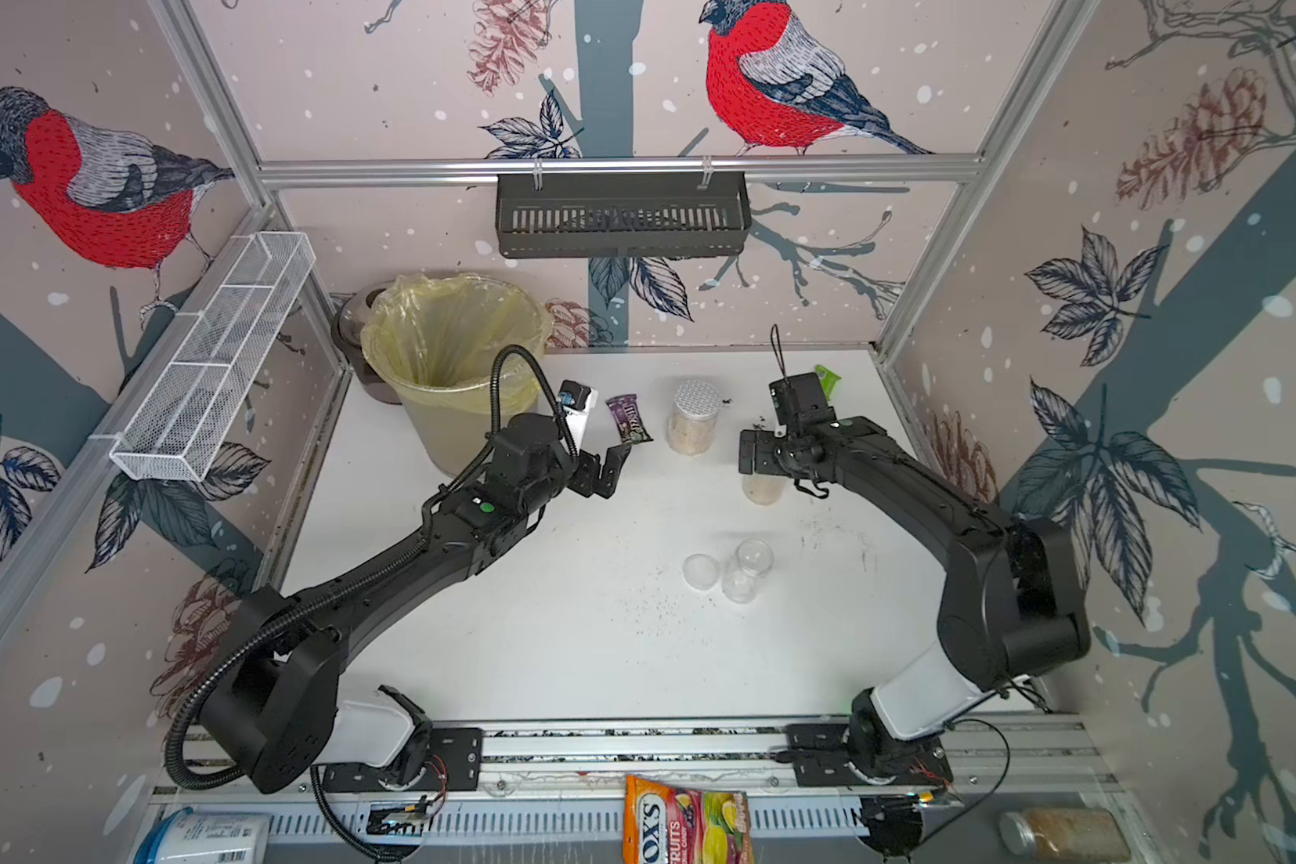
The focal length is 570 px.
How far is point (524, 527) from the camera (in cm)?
63.7
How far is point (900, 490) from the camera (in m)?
0.561
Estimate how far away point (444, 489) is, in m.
0.643
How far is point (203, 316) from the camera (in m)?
0.787
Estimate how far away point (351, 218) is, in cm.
104.0
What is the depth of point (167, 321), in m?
0.771
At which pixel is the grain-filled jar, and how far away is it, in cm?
(1070, 835), 65.6 cm
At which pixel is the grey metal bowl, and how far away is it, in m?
(347, 325), 1.053 m
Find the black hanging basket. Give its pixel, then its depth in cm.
(563, 219), 108.4 cm
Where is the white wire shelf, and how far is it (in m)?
(258, 276), 0.921 m
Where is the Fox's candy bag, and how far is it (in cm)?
(670, 836), 66.8 cm
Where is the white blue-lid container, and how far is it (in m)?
(186, 847), 0.638 m
